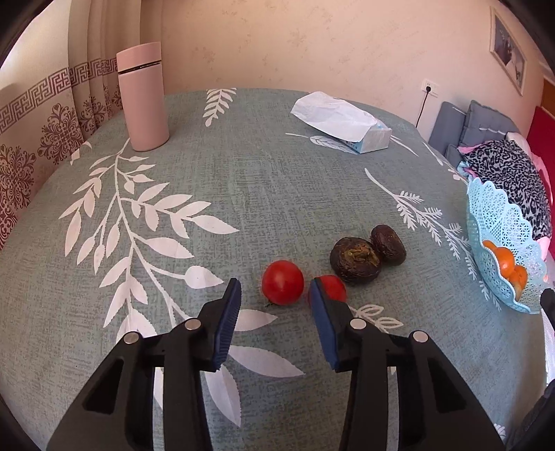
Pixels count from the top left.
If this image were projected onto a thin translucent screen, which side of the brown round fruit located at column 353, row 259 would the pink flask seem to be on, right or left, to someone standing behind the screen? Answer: right
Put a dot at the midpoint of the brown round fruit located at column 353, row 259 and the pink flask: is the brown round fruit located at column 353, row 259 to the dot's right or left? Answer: right
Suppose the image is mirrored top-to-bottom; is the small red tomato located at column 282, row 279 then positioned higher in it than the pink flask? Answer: yes
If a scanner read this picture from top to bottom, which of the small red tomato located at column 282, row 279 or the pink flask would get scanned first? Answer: the pink flask
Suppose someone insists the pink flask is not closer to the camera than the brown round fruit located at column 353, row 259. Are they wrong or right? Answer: right
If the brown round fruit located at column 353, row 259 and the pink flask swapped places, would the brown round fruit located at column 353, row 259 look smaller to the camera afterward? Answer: yes
